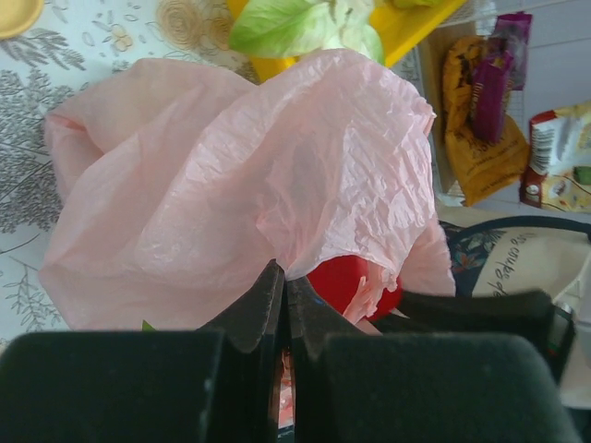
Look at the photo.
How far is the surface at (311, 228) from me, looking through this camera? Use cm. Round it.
13 cm
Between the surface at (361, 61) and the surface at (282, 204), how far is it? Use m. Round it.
0.07 m
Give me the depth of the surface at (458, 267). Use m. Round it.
0.49 m
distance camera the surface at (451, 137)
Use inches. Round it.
23 in
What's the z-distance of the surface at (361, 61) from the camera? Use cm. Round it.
15 cm
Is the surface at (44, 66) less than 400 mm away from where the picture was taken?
yes
